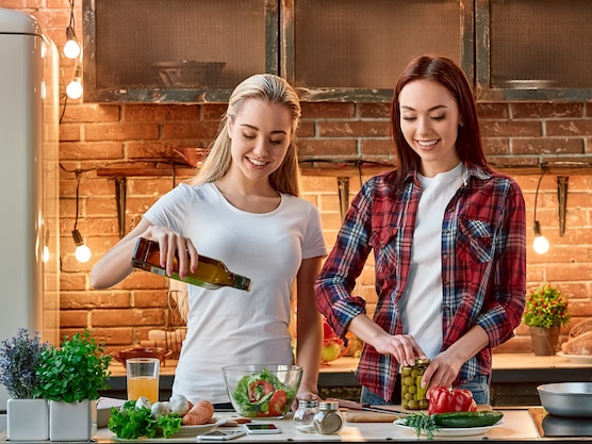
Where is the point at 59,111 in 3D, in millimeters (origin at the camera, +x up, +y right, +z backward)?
(457, -978, -4399)

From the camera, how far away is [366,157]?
446 cm

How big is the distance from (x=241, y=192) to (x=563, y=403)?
1044 mm

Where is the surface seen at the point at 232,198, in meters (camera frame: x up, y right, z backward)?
(0.06, -0.17, -2.84)

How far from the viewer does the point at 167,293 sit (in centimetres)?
443

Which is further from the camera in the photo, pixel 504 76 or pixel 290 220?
pixel 504 76

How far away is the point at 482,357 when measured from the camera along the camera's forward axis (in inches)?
106

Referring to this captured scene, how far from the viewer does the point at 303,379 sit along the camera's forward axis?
108 inches

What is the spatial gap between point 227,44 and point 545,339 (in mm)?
1724

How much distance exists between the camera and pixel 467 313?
8.62 ft

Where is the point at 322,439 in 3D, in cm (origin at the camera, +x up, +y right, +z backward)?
(-42, 5, -206)

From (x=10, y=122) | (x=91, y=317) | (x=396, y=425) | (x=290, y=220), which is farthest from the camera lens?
(x=91, y=317)

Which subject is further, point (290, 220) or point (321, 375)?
point (321, 375)

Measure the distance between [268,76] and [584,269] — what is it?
219 cm

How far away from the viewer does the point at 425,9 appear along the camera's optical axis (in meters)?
4.27

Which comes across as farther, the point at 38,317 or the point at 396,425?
the point at 38,317

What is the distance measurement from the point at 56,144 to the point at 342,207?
119 centimetres

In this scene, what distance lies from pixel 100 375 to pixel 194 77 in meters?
2.26

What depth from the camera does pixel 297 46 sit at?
4.23m

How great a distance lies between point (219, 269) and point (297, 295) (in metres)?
0.45

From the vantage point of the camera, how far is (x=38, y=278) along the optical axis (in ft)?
12.5

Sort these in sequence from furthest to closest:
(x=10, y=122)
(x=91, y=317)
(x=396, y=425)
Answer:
(x=91, y=317)
(x=10, y=122)
(x=396, y=425)

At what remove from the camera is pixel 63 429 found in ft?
6.86
